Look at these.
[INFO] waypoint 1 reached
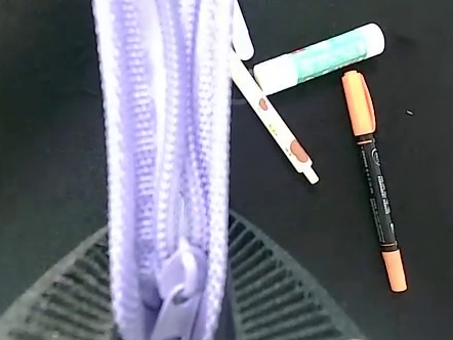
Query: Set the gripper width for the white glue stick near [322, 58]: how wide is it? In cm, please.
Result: 1.9 centimetres.
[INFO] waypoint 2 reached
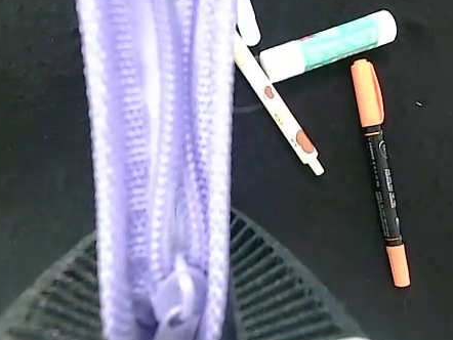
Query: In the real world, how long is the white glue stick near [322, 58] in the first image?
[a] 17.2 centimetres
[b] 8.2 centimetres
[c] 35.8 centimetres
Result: b
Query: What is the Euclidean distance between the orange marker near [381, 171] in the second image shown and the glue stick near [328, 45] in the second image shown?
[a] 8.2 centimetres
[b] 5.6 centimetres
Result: a
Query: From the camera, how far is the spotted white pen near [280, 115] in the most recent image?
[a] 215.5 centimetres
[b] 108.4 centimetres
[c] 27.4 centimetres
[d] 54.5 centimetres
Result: c
